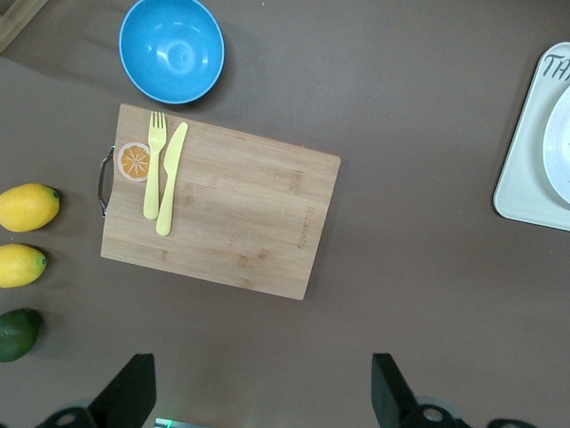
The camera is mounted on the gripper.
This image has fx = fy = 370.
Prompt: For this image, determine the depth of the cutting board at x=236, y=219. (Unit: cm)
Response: 56.9 centimetres

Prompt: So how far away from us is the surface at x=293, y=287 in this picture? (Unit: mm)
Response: 594 millimetres

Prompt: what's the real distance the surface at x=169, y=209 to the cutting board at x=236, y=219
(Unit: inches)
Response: 4.1 inches

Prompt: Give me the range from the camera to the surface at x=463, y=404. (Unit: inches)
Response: 26.0 inches

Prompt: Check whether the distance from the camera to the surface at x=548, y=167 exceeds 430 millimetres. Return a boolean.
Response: True

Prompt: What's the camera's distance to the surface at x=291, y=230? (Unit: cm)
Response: 57.4 centimetres

